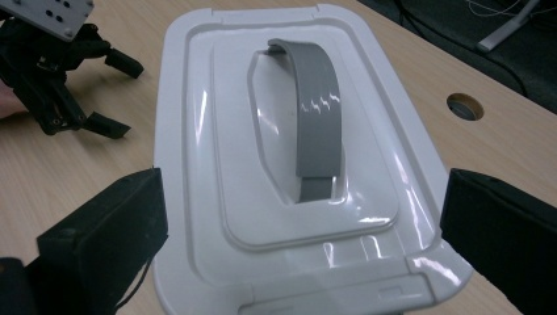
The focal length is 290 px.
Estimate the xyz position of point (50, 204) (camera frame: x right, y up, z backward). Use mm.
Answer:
(-225, -47, -280)

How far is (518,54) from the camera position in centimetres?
144.1

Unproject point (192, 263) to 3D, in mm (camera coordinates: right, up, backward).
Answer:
(-42, -52, -138)

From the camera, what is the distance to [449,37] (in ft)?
4.87

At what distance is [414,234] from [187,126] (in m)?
0.15

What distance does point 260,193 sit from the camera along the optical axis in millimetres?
157

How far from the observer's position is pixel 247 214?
5.93 inches

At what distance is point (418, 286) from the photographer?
0.14 m

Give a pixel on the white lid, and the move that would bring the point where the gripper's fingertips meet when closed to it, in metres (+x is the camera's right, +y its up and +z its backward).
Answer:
(263, 197), offset (-0.017, -0.015, -0.043)

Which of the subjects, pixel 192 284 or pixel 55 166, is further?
pixel 55 166

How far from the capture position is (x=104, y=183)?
0.29 meters

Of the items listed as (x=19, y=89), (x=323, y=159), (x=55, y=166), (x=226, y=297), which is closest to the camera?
(x=226, y=297)

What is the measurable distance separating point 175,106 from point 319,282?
0.448 ft

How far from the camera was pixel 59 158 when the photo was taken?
1.005 feet

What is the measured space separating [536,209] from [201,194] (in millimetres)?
138

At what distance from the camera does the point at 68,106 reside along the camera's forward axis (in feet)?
0.89

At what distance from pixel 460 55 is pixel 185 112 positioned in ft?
5.37

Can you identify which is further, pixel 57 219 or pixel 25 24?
pixel 57 219
